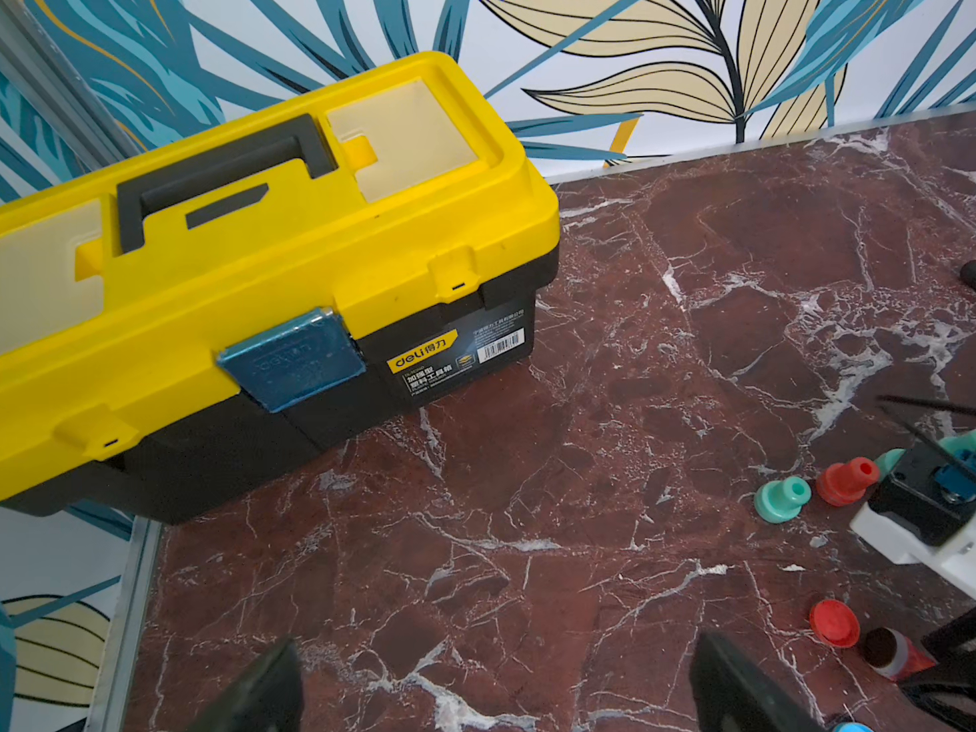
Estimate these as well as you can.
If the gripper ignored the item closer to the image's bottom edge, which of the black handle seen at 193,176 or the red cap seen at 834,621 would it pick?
the black handle
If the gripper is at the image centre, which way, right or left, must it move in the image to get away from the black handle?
right
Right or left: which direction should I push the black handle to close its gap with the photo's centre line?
right
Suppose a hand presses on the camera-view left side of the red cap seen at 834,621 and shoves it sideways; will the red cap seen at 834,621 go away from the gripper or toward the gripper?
away from the gripper
